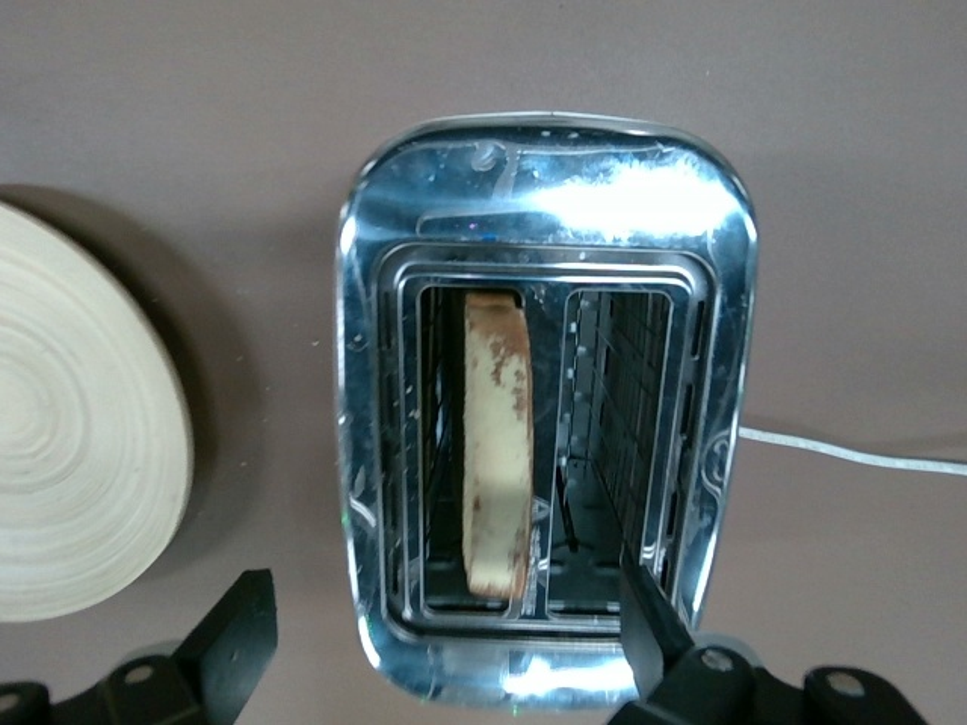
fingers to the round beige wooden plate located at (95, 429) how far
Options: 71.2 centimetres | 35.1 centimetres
35.1 centimetres
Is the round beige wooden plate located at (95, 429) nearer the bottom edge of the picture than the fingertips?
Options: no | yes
no
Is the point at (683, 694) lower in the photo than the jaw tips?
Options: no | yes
yes
